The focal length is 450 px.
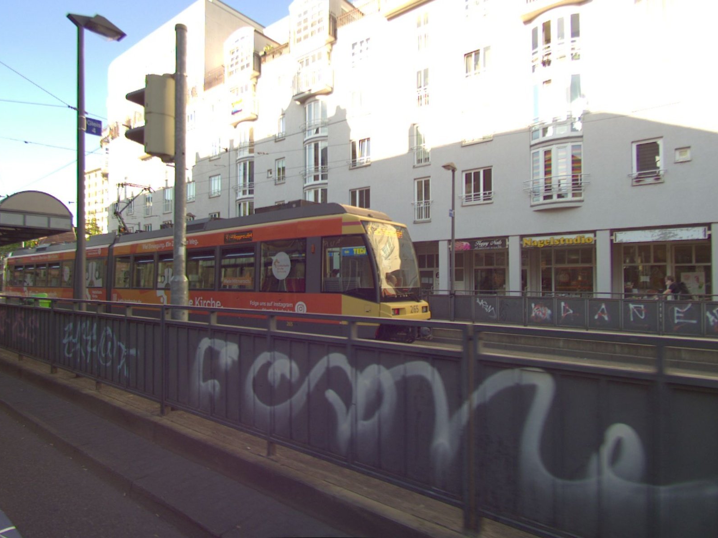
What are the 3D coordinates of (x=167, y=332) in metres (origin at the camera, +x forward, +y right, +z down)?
(13.72, -6.07, 1.95)

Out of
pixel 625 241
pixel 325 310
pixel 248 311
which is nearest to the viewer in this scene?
pixel 325 310

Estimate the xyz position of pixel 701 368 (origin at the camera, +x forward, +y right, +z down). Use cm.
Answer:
(802, 574, 164)

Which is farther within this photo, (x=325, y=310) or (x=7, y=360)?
(x=325, y=310)

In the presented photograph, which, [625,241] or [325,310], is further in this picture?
[625,241]

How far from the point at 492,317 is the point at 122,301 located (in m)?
12.7

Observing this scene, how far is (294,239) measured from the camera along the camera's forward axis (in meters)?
10.4

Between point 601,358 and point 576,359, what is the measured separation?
17.4 inches

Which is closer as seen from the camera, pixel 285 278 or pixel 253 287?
pixel 285 278

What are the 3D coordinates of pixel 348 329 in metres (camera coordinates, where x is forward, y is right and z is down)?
(9.66, -0.23, 1.27)

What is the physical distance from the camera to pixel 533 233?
1934 centimetres

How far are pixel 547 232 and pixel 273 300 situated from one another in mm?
13018

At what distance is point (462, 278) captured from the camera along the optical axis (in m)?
24.4

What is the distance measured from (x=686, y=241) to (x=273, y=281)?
17328mm

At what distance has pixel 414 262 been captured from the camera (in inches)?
433

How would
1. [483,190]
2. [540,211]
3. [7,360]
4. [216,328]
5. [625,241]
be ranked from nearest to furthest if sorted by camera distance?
[7,360] < [216,328] < [625,241] < [540,211] < [483,190]

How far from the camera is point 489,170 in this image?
20.6m

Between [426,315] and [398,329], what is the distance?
857mm

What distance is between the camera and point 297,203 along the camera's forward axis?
10967 millimetres

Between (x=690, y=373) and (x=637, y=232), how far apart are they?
10921mm

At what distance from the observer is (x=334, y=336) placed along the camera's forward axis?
975 centimetres

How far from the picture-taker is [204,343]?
36.6ft

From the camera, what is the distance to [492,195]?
66.9 ft
